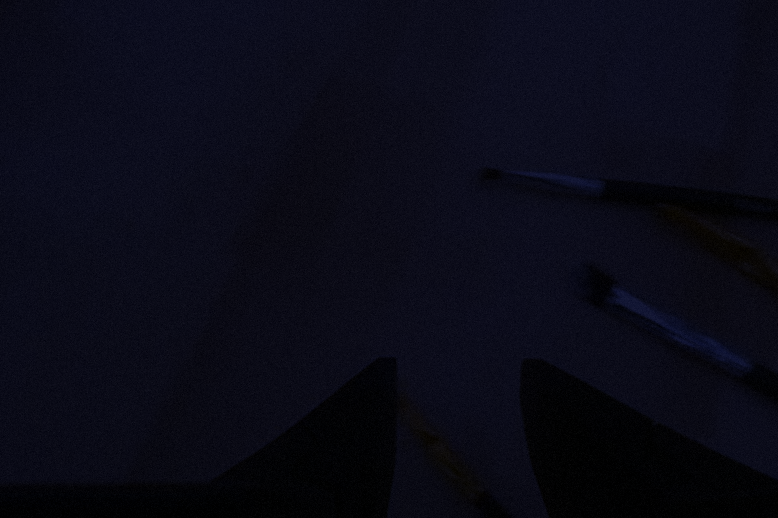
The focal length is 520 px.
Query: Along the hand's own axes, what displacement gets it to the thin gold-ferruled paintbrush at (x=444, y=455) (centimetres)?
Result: left by 0.3, down by 2.7 and forward by 1.2
